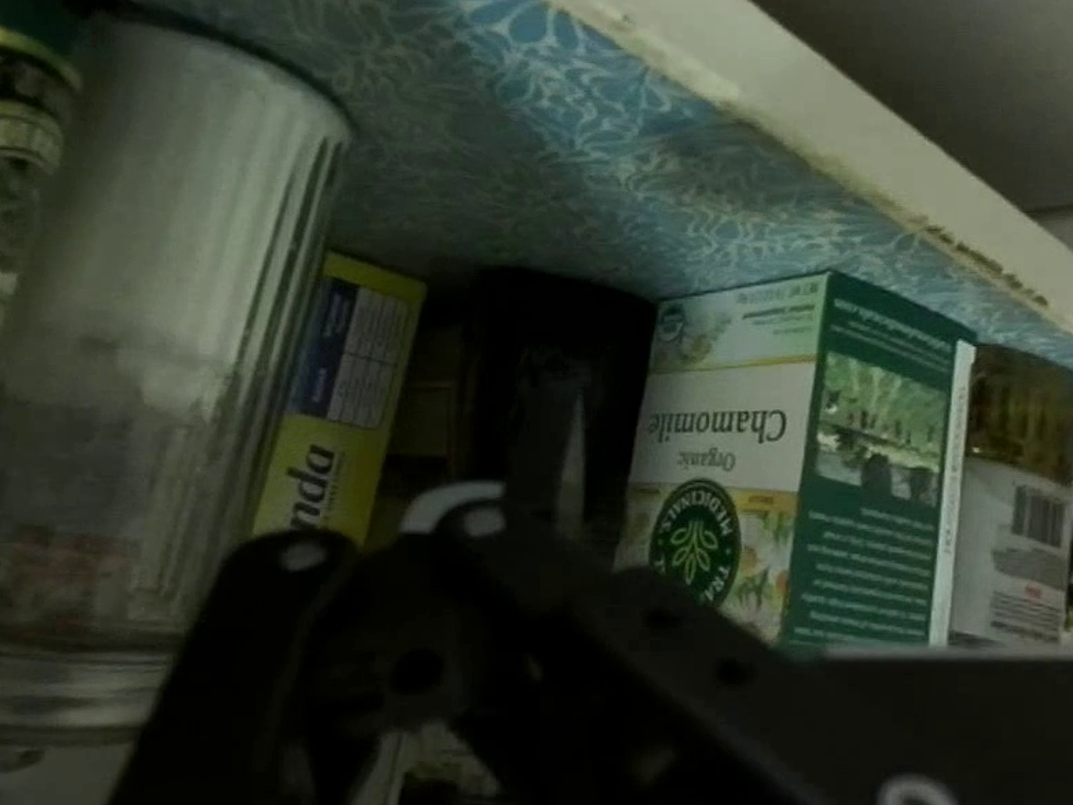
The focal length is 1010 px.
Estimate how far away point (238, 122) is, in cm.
20.8
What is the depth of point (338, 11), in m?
0.190
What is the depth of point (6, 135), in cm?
15.4
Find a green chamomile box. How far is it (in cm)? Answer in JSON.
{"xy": [793, 497], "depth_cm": 27.2}
